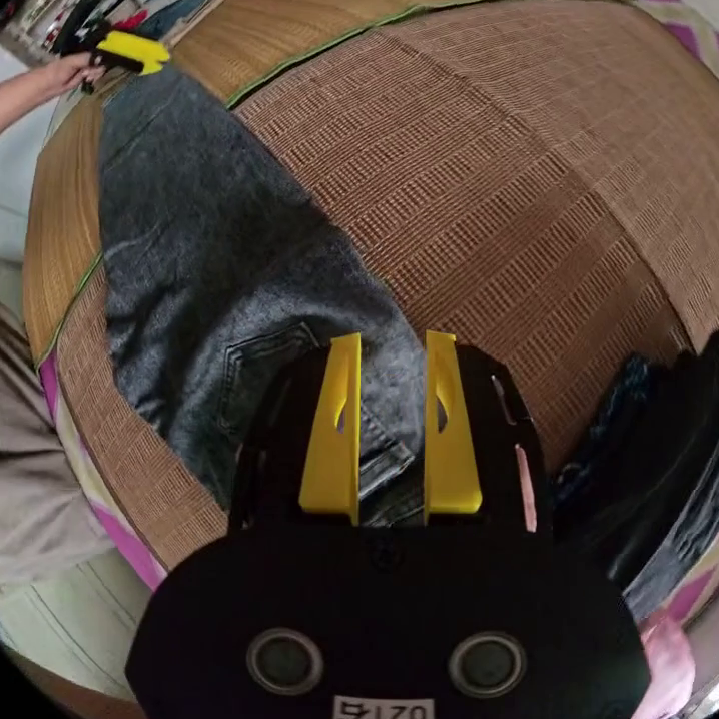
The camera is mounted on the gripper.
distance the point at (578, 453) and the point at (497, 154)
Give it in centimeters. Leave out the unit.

29.6

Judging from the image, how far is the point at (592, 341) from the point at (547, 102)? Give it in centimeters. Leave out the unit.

29.5

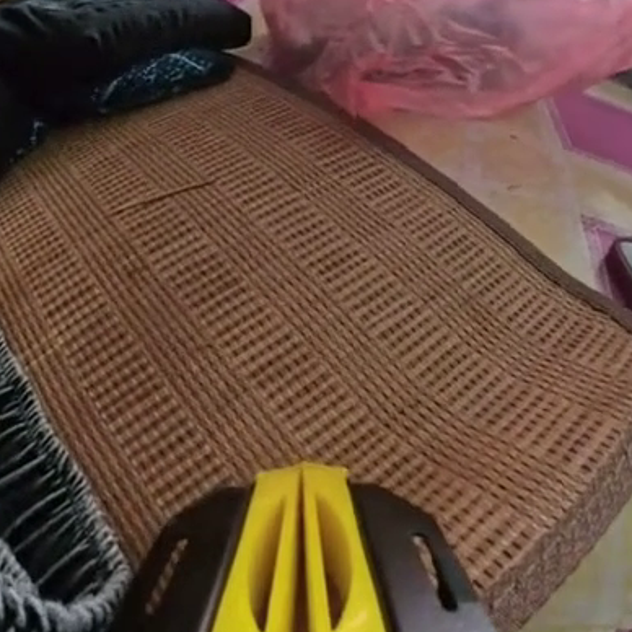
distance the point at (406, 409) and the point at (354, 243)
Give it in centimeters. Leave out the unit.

10.6

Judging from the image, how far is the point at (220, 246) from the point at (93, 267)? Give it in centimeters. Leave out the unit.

7.2

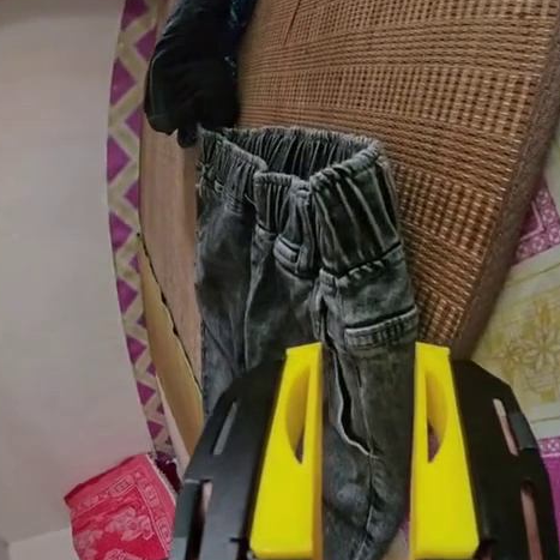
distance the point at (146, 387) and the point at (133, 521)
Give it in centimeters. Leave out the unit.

114.2

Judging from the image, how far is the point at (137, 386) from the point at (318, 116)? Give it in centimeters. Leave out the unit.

261.3

